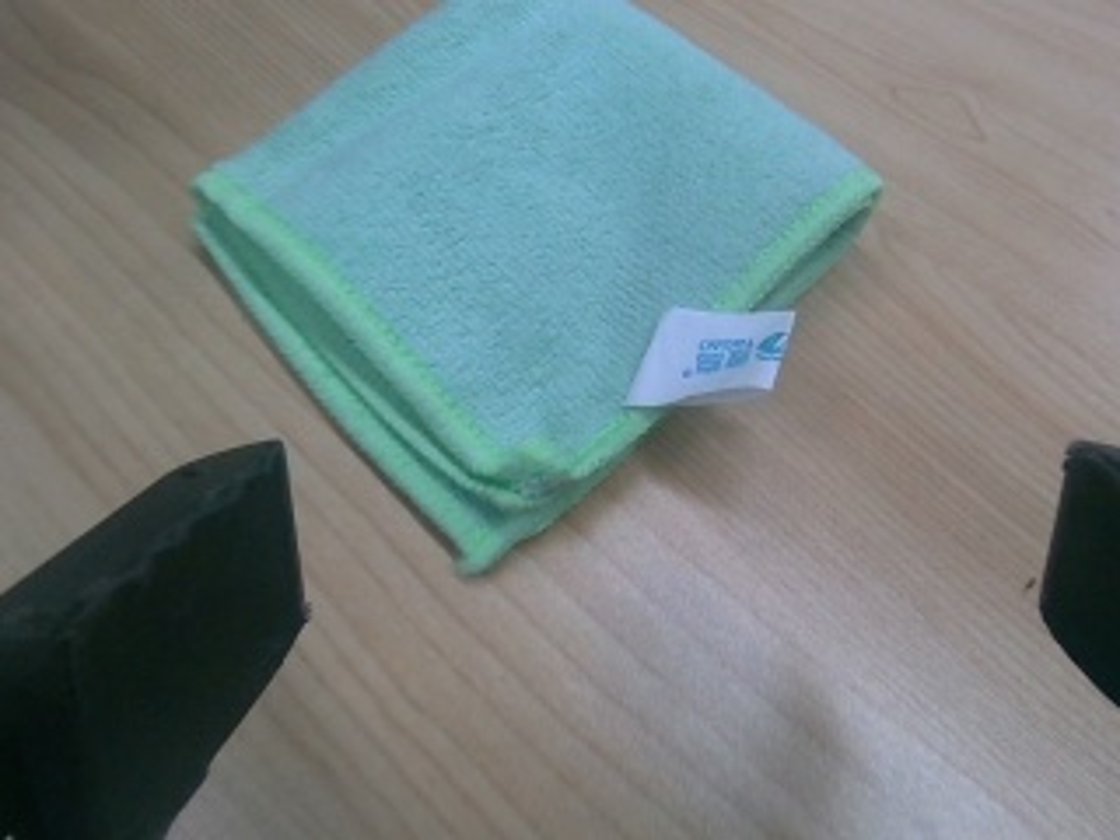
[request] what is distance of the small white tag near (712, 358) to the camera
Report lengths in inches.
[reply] 5.9
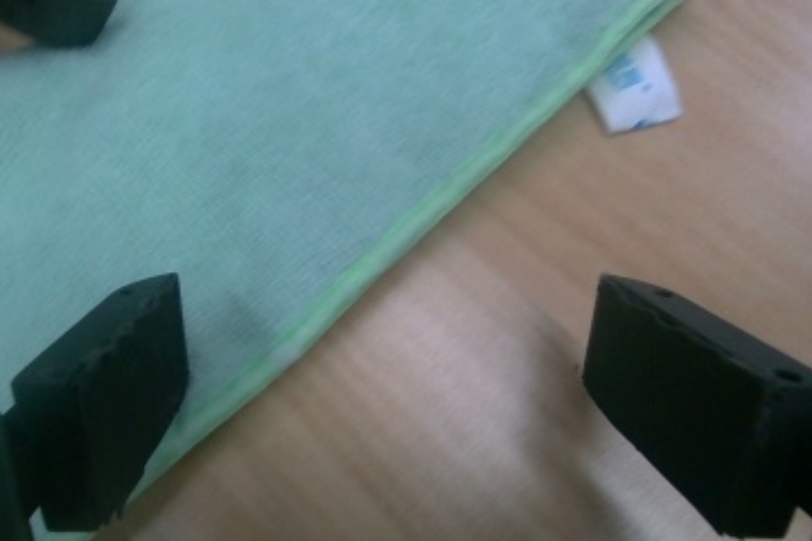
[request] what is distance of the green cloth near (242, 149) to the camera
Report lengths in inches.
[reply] 4.9
